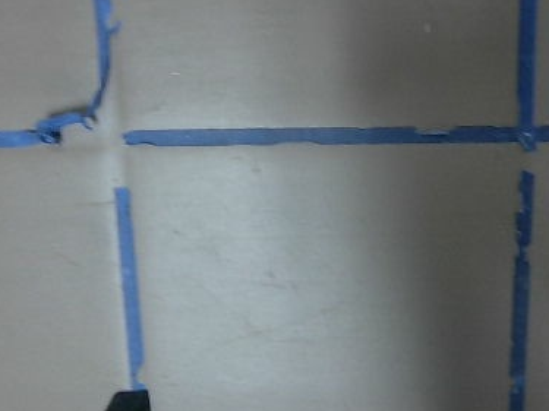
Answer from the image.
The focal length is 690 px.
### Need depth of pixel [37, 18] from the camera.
From where the picture was taken, pixel [37, 18] is about 0.398 m away.

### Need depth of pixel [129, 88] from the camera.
From where the picture was taken, pixel [129, 88] is about 0.405 m away.

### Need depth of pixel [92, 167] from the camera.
From where the picture was taken, pixel [92, 167] is about 0.420 m away.

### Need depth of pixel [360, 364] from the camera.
From where the picture was taken, pixel [360, 364] is about 0.437 m away.

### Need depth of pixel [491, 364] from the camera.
From where the picture was taken, pixel [491, 364] is about 0.428 m away.

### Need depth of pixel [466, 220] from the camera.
From where the picture was taken, pixel [466, 220] is about 0.405 m away.

